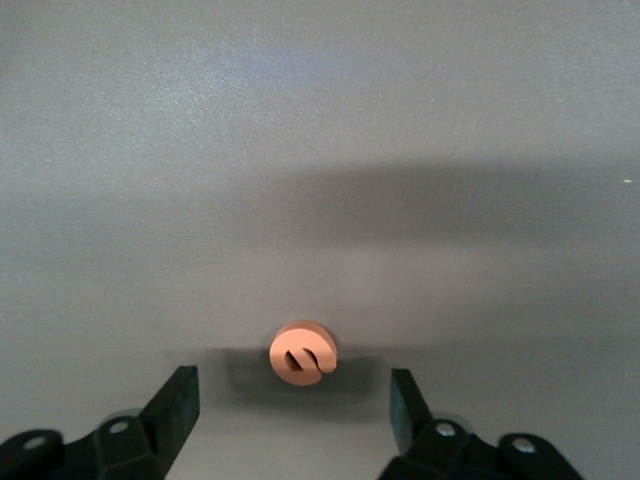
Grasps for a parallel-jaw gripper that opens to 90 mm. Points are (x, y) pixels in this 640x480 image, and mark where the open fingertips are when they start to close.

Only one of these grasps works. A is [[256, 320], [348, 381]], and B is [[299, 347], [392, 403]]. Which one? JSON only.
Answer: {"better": "A", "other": "finger_hits_object"}

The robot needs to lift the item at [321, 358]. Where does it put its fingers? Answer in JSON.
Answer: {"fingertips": [[246, 336], [363, 364]]}

